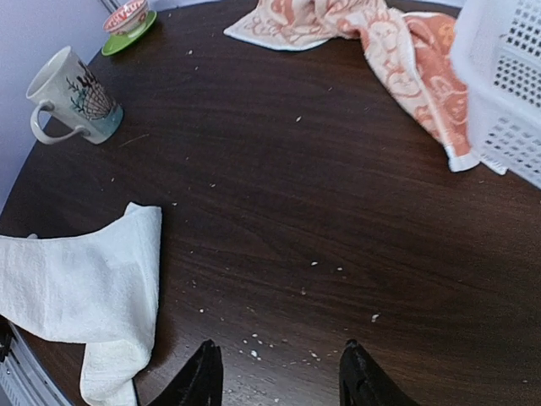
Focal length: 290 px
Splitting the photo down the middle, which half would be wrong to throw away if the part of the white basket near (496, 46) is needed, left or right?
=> Right.
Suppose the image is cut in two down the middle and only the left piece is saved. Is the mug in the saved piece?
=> Yes.
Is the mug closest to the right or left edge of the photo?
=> Left.
